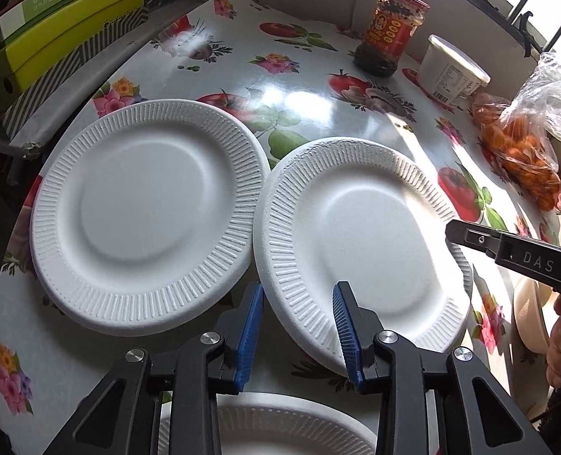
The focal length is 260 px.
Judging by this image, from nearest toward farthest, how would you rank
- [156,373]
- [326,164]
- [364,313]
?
[156,373] → [364,313] → [326,164]

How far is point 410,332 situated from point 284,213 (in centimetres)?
11.0

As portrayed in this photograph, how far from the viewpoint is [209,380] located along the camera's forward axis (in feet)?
0.21

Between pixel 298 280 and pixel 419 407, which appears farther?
pixel 298 280

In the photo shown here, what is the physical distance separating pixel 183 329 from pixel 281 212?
87 millimetres

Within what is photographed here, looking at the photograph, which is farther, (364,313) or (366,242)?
(366,242)

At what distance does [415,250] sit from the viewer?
0.17m

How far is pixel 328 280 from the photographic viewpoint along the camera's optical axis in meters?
0.14

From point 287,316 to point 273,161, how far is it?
11.6cm

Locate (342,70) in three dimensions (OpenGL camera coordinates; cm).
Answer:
(7.8, 20.5, -28.0)

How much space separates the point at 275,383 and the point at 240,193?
11.4 cm

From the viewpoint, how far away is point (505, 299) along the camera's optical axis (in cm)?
17.3

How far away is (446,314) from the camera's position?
14.5 cm

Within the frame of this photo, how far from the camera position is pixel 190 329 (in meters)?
0.13

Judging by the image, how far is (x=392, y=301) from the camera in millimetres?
148

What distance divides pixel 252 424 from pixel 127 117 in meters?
0.23

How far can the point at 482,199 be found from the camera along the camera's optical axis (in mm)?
225

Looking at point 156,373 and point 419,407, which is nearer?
point 419,407

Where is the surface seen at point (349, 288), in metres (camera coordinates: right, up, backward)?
(0.032, -0.028, -0.112)

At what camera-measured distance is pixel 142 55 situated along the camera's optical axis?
0.629 feet

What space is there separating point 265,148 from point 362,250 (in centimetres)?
10.5

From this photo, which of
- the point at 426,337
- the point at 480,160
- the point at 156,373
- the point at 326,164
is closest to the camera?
the point at 156,373

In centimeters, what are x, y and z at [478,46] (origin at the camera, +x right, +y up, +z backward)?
(43.1, 40.6, -32.5)
